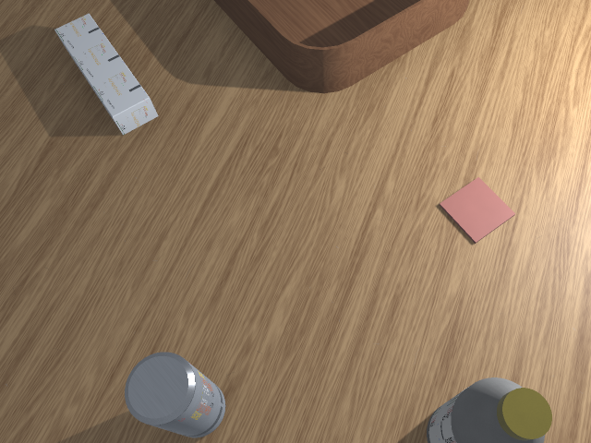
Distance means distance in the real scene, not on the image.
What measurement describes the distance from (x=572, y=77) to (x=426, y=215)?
0.285 meters

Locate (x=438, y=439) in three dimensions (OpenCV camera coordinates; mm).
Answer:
(121, 185, 441)

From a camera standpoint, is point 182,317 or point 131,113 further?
point 131,113

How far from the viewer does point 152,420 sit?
0.387m

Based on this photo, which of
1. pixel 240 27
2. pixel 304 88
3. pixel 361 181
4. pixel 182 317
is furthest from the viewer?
pixel 240 27

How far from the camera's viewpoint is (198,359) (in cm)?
53.8

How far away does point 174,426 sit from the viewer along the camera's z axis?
41.1 centimetres

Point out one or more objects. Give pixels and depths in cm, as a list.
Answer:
- box [107,74]: 66.6 cm
- bottle [491,415]: 34.2 cm
- tile [476,209]: 58.8 cm
- can [174,396]: 39.3 cm

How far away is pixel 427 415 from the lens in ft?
1.638

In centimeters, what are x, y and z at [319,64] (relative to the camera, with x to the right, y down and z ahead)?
(2.9, -19.0, 63.3)

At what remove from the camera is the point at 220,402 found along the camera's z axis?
1.598ft

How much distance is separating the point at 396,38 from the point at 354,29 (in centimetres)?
8.3

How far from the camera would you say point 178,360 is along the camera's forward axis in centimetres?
40.5

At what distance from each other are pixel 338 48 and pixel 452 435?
430mm

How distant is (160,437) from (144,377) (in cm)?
14.0

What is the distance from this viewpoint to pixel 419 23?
0.667 meters

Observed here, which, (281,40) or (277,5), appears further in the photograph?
(277,5)

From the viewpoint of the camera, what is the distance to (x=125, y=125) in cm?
65.8
